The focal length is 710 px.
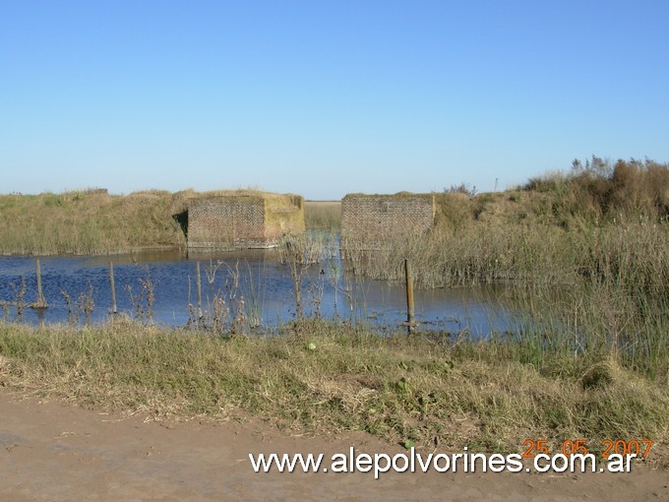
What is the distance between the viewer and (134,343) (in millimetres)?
7414

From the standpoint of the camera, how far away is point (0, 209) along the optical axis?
3738cm

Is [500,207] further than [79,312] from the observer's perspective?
Yes

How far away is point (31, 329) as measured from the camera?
8797 mm

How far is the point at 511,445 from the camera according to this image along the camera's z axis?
460 cm

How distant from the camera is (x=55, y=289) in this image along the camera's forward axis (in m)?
17.4

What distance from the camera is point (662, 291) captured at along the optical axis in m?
9.54

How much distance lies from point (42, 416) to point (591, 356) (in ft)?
16.4

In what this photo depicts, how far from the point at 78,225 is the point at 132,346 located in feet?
92.8

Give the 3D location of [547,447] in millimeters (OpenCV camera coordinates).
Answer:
(1364, 1257, 4527)

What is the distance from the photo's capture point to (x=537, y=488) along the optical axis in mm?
4004

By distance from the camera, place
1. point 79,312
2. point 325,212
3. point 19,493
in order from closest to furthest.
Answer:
point 19,493 < point 79,312 < point 325,212

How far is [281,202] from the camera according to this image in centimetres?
3409

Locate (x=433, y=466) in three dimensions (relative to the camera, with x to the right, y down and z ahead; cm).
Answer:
(61, 133, 438)

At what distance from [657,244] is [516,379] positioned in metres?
5.65

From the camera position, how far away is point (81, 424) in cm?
522

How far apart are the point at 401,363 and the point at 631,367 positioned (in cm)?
219

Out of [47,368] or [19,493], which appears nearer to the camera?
[19,493]

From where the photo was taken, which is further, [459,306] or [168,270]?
[168,270]

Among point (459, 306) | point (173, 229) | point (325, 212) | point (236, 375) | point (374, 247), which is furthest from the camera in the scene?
point (325, 212)

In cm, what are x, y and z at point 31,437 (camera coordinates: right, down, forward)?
(-212, 131, 496)

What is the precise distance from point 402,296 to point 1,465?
1138cm

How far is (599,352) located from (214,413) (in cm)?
396
